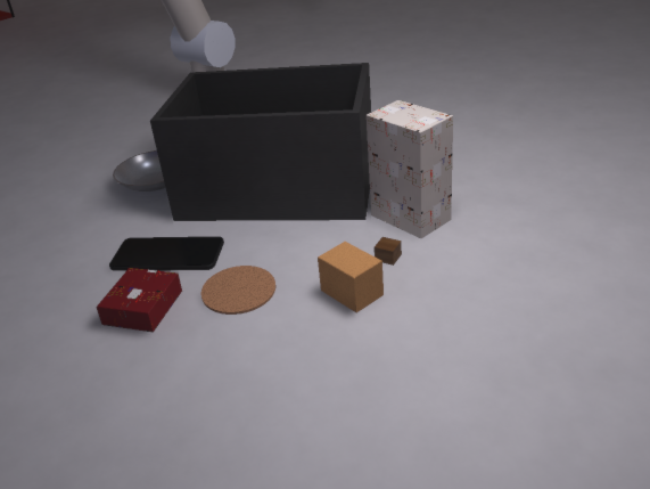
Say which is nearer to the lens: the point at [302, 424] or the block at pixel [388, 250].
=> The point at [302, 424].
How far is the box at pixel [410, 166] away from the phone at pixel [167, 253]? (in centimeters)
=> 35.9 cm.
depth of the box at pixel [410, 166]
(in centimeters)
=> 87.2 cm.
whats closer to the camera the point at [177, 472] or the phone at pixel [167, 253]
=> The point at [177, 472].
